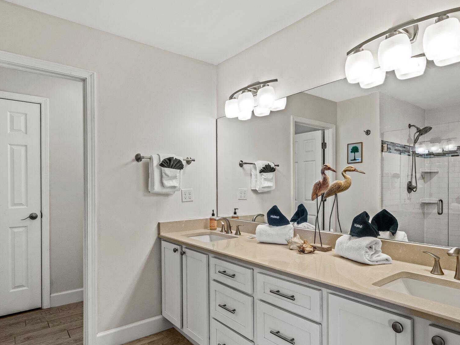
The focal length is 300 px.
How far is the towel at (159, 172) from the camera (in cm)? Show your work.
Edges: (165, 154), (165, 193)
Physical size ≈ 34.0 cm
Size in pixels = 193 − 154 = 39 px
Distance = focal length × physical size / size in pixels = 300 × 34.0 / 39 = 261.5 cm
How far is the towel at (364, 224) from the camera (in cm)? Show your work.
Edges: (349, 233), (379, 233)
Physical size ≈ 16.5 cm
Size in pixels = 379 − 349 = 30 px
Distance = focal length × physical size / size in pixels = 300 × 16.5 / 30 = 165.0 cm
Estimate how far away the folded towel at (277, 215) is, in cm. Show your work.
Edges: (273, 205), (288, 224)
Physical size ≈ 17.5 cm
Size in pixels = √((288 − 273)² + (224 − 205)²) = 24 px
Distance = focal length × physical size / size in pixels = 300 × 17.5 / 24 = 218.8 cm
